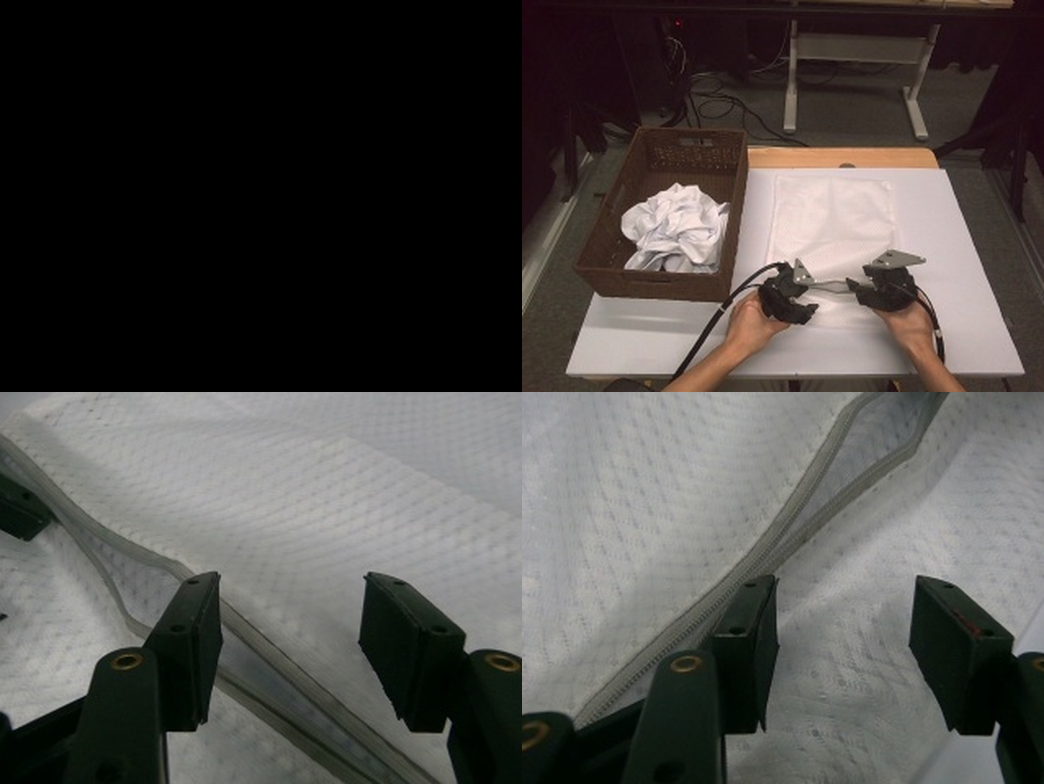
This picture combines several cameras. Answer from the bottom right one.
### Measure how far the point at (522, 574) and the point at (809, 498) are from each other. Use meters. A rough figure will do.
Roughly 0.11 meters.

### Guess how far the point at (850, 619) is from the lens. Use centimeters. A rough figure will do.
Close to 12 centimeters.

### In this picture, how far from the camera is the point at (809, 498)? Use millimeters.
The camera is 135 millimeters from the point at (809, 498).

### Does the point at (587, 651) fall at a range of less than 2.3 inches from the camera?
Nope

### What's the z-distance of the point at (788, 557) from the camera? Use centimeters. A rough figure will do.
Its depth is about 13 centimeters.

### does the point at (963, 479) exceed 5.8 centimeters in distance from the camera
Yep

